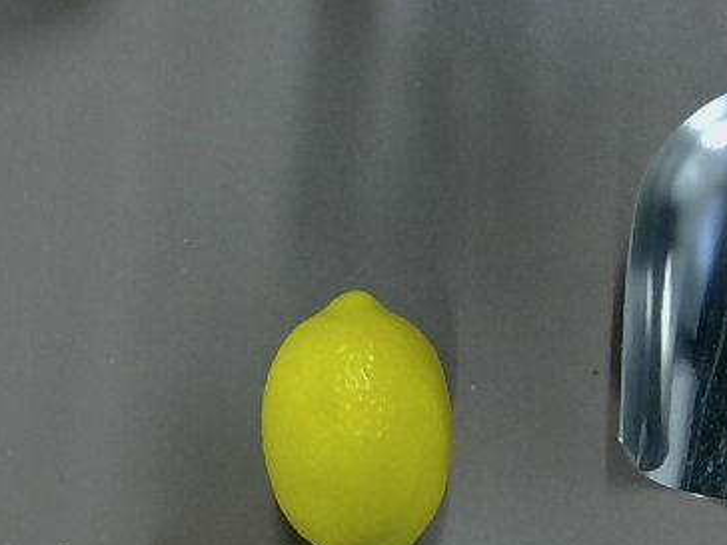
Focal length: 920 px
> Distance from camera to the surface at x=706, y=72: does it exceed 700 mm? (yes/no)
No
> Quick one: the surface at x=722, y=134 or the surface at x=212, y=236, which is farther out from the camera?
surface at x=212, y=236
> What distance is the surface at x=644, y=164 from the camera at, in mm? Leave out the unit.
351
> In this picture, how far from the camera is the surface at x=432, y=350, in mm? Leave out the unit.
318
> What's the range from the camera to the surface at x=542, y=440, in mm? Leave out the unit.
345
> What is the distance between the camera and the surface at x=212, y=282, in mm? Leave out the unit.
363
